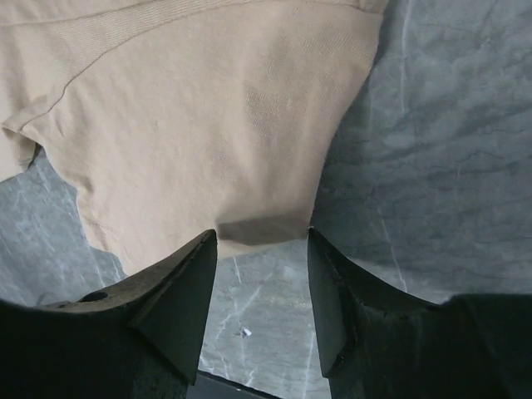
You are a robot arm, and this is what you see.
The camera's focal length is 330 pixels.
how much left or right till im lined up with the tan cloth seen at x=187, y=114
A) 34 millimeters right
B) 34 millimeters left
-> B)
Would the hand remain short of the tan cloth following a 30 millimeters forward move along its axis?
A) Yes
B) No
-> A)
